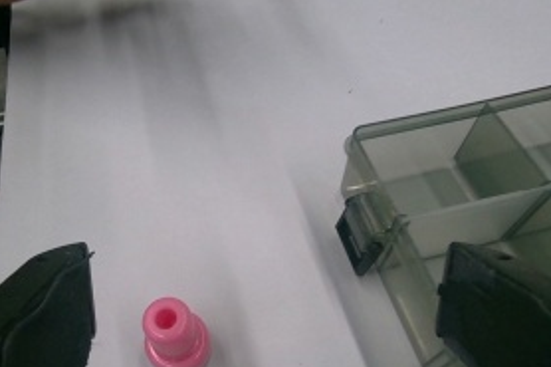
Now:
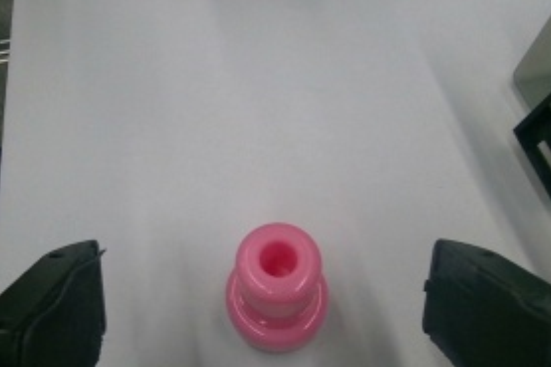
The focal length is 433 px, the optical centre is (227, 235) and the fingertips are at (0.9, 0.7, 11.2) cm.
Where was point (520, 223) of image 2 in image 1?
[341, 288]
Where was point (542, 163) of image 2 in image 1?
[350, 248]
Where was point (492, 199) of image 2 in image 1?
[324, 272]
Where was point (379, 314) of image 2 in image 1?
[250, 352]
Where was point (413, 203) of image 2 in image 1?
[274, 276]
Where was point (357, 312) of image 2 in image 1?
[234, 350]
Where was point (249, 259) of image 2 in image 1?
[150, 319]
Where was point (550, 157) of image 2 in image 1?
[354, 245]
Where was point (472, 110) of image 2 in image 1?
[316, 211]
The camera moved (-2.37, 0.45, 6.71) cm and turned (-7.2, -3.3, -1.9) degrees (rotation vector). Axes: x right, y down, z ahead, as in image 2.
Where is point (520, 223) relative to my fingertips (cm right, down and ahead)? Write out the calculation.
Match in image 1: (341, 288)
Lens distortion: small
Without the rotation = (341, 288) rotated by (7.2, 3.3, 1.9) degrees = (366, 238)
Parallax in x = 366 - 520 = -154 px
Pixels from centre = 366 - 227 = 139 px
Depth = (focal length * move right - pixels from centre * move ahead) / parallax = (433 * (-2.37) - 139 * 6.71) / (-154) = (-1026.21 - 932.69) / (-154) = -1958.9 / (-154) = 12.7 cm
Right of the camera = (x - centre x) * depth / focal length = (520 - 227) * 12.7 / 433 = 8.6 cm
Down from the camera = (y - centre y) * depth / focal length = (223 - 235) * 12.7 / 433 = -0.4 cm
Offset = (right, down, depth) - fingertips = (8.6, -0.4, 12.7) - (0.9, 0.7, 11.2) = (7.7, -1.1, 1.5) cm
Between the fingers? no
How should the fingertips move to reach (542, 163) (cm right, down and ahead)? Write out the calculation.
Match in image 1: (350, 248)
Lens distortion: small
Without the rotation = (350, 248) rotated by (7.2, 3.3, 1.9) degrees = (378, 198)
Parallax in x = 378 - 542 = -164 px
Pixels from centre = 378 - 227 = 151 px
Depth = (focal length * move right - pixels from centre * move ahead) / parallax = (433 * (-2.37) - 151 * 6.71) / (-164) = (-1026.21 - 1013.21) / (-164) = -2039.42 / (-164) = 12.4 cm
Right of the camera = (x - centre x) * depth / focal length = (542 - 227) * 12.4 / 433 = 9.0 cm
Down from the camera = (y - centre y) * depth / focal length = (163 - 235) * 12.4 / 433 = -2.1 cm
Offset = (right, down, depth) - fingertips = (9.0, -2.1, 12.4) - (0.9, 0.7, 11.2) = (8.1, -2.8, 1.2) cm
Between the fingers? no
